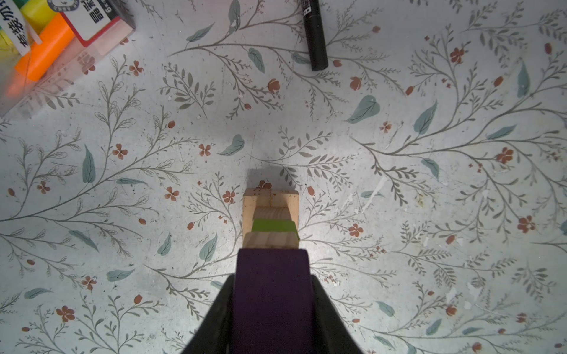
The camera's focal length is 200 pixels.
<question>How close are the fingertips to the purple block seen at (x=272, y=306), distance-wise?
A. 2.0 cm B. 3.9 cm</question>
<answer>A</answer>
